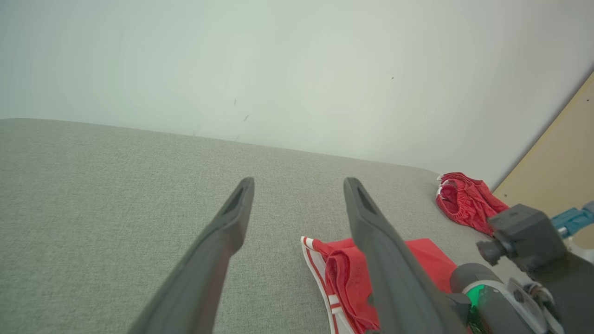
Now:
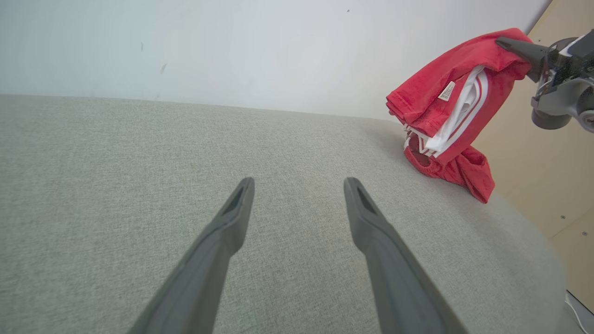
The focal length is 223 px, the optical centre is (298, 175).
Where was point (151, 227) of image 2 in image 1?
[248, 229]
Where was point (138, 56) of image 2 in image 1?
[231, 108]
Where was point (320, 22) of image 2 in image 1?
[369, 87]
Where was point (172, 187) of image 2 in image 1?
[259, 205]
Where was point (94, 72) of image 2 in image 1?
[200, 117]
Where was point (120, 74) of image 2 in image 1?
[216, 119]
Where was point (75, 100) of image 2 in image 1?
[195, 139]
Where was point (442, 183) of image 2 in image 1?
[470, 230]
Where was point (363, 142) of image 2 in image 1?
[399, 187]
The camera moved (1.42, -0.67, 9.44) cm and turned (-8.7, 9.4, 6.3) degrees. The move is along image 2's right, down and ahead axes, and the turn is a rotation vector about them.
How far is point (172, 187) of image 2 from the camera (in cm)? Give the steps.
In image 1: (259, 205)
Lens distortion: small
Corrected for the turn = (259, 205) rotated by (8.7, -9.4, -6.3) degrees = (222, 178)
Shift in x = 222 - 172 = 50 px
Pixels from centre = 222 - 298 = -76 px
Depth = (focal length * move right - pixels from centre * move ahead) / shift = (223 * 1.42 - (-76) * 9.44) / 50 = (316.66 - (-717.44)) / 50 = 1034.1 / 50 = 20.7 cm
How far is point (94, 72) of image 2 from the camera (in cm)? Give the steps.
In image 1: (200, 117)
Lens distortion: too large to triangulate
Depth by eye ~ 35.5 cm
